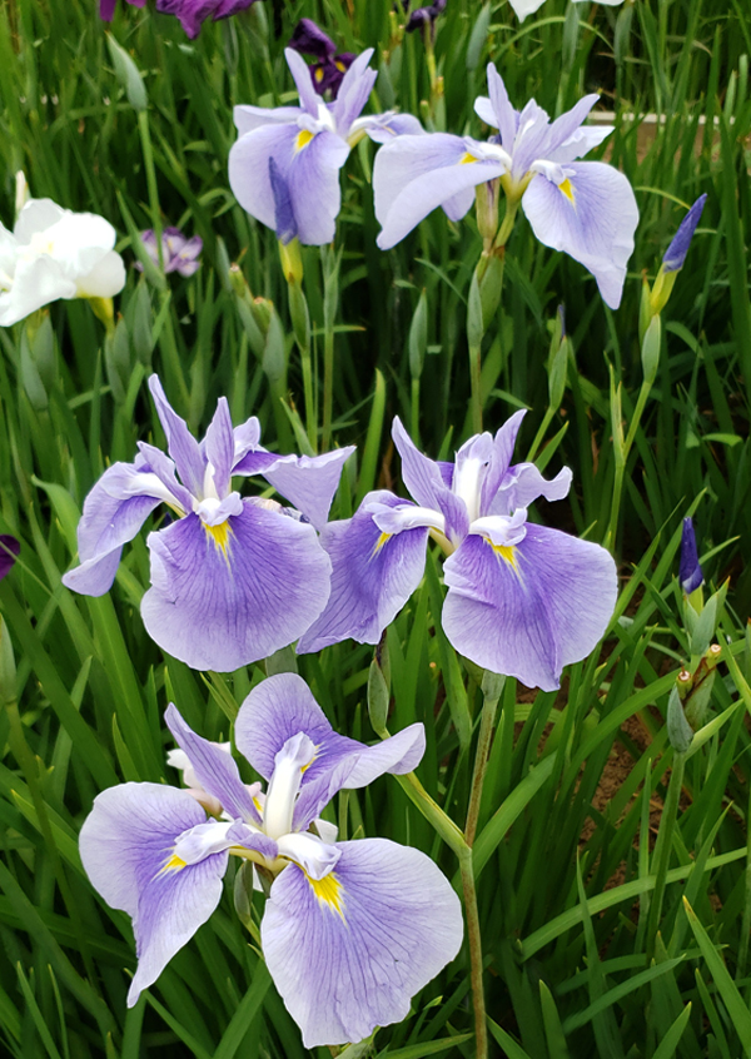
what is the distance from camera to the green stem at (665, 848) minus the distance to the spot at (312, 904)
128 mm
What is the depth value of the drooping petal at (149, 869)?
512 mm
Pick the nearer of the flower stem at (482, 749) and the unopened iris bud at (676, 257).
the flower stem
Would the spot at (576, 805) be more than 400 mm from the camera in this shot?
yes
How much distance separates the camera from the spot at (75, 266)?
859 mm
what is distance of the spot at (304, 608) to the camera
524 mm
